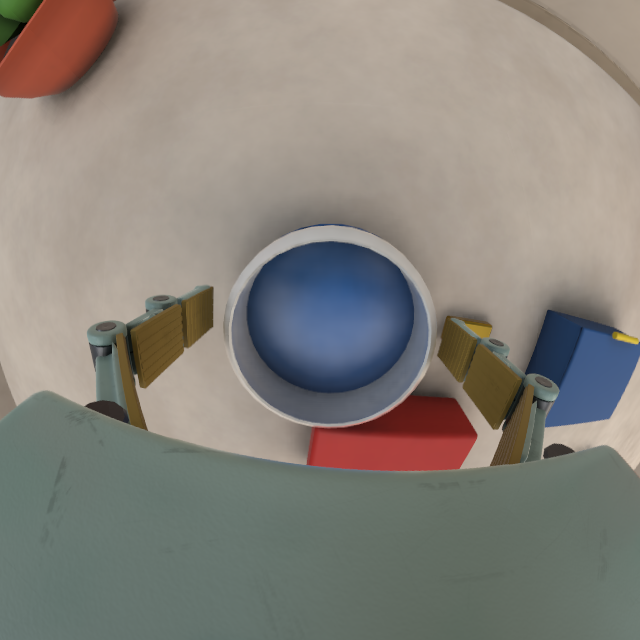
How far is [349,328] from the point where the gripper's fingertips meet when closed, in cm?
1.5

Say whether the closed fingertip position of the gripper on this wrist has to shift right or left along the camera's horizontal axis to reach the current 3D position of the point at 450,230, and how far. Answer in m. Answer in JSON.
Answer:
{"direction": "right", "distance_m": 0.113}

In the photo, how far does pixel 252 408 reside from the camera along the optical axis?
29.8cm

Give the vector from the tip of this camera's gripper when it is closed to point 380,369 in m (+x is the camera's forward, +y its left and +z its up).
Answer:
(0.012, -0.040, -0.037)

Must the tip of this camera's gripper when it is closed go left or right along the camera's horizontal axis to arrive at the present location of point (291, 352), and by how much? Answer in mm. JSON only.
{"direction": "left", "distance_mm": 29}

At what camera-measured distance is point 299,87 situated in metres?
0.187

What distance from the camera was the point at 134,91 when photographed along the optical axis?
7.11 inches

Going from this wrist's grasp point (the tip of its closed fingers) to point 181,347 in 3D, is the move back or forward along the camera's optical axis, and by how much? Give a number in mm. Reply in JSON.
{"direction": "back", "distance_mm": 45}

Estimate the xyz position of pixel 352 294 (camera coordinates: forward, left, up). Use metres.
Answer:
(0.193, -0.023, 0.018)

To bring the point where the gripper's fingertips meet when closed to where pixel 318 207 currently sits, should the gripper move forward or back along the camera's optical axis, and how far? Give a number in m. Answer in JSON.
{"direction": "forward", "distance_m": 0.026}

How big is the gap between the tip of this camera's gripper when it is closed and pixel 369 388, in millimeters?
63

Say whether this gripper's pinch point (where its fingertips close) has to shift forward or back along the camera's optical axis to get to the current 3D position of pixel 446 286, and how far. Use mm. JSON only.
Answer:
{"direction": "forward", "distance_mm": 44}

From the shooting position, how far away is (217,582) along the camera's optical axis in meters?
0.015

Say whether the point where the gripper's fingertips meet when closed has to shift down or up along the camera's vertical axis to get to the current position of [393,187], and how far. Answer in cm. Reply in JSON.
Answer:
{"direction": "up", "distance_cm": 11.7}

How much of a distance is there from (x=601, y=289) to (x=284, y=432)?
457mm

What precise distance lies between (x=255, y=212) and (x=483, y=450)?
41.1cm

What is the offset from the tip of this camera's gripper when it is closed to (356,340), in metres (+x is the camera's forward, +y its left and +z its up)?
(0.005, -0.020, -0.014)

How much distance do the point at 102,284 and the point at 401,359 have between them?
33.2 cm

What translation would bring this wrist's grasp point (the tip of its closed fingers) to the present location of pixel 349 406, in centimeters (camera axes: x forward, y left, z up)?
(0.2, -1.5, -6.4)

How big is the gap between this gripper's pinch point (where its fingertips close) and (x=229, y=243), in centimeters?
12.2
